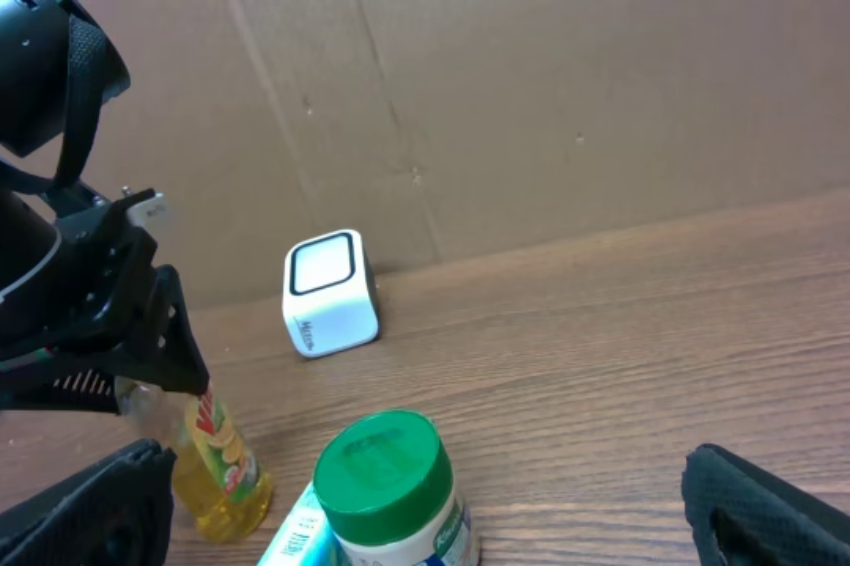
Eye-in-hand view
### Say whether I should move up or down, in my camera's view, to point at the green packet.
down

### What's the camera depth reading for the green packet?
10.3 inches

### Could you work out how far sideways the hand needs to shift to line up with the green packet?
left: 2.6 inches

